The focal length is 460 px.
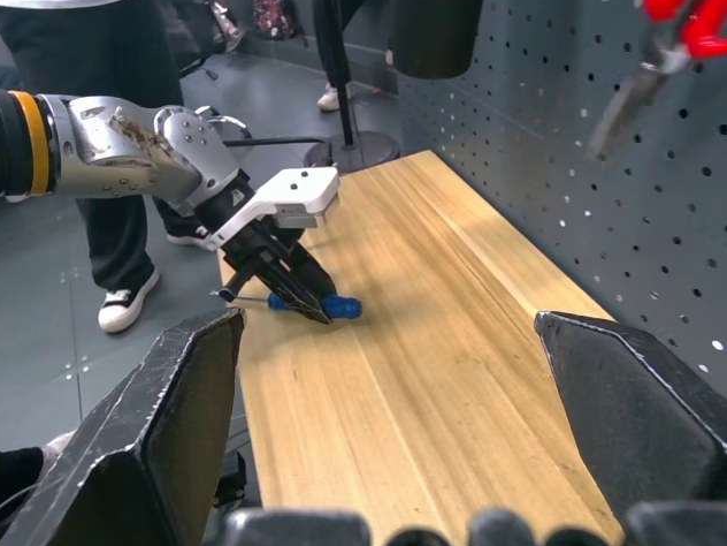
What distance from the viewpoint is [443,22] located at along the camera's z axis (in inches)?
12.36

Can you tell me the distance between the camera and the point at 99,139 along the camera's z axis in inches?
11.17

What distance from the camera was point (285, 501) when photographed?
0.281m

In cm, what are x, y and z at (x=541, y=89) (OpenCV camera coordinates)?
(14.3, -14.8, 36.7)

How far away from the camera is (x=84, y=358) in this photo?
1233 millimetres

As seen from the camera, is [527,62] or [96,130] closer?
[96,130]

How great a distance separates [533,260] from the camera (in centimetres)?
42.6

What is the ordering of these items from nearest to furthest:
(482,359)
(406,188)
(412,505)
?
(412,505) → (482,359) → (406,188)

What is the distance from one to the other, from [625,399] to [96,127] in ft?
1.048

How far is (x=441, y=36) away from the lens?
1.054 ft

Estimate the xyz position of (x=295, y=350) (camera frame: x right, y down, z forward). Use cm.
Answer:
(-5.7, 6.4, 37.8)

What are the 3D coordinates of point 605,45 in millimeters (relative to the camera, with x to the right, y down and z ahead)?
(158, -148, 297)

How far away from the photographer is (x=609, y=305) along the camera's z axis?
1.222 feet

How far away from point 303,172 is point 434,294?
158 mm

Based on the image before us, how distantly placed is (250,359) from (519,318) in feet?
0.737

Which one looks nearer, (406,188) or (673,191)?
(673,191)

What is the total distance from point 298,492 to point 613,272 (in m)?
0.283

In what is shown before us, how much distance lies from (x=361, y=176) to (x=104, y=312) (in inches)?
41.86

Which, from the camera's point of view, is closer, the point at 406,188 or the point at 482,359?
the point at 482,359

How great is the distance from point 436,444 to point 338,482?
6.8 centimetres

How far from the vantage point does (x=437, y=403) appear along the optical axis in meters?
0.324

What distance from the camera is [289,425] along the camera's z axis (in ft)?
1.067

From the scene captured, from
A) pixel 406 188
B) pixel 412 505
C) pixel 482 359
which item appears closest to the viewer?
pixel 412 505
